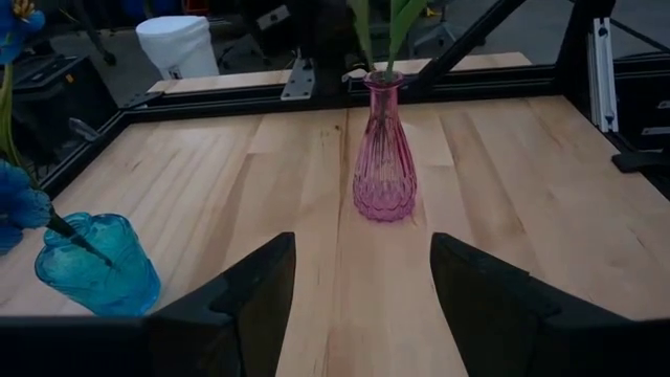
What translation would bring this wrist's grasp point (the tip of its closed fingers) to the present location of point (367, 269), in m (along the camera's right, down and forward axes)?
(0.018, 0.053, 0.204)

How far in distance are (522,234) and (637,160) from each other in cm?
17.7

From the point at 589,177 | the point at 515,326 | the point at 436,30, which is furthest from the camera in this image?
the point at 436,30

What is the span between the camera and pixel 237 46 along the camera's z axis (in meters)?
3.11

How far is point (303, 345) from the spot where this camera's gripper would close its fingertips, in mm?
191

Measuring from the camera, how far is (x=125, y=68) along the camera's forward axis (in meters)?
3.17

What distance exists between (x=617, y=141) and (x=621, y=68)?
0.585 ft

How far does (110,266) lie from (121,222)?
36mm

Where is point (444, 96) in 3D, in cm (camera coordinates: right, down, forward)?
(16.8, -14.8, 53.0)

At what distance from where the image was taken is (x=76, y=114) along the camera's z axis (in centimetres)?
186.7

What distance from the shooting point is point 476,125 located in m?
0.47

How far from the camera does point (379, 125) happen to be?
0.981 feet

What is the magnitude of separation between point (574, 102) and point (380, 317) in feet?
1.45

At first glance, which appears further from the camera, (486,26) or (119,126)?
(119,126)

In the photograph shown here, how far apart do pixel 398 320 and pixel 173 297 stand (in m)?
0.20

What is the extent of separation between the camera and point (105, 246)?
0.864 ft

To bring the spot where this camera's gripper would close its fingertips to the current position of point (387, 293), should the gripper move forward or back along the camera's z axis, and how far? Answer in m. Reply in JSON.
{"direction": "forward", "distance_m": 0.183}

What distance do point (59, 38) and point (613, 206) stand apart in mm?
4297

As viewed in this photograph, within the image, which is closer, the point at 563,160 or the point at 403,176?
the point at 403,176

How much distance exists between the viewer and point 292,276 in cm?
10.0

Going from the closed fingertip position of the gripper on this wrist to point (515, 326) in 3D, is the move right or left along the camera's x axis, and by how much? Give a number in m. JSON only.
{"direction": "right", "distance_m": 0.025}

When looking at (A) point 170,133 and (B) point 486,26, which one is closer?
(B) point 486,26

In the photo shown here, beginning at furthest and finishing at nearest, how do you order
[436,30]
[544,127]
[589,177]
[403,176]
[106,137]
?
[436,30] > [106,137] > [544,127] > [589,177] > [403,176]

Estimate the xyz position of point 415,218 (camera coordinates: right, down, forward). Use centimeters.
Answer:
(8.1, 2.8, 35.4)

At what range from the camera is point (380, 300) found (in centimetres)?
28.9

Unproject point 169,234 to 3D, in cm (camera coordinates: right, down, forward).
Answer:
(-18.7, 4.7, 37.5)

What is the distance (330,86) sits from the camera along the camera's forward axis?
21.25 inches
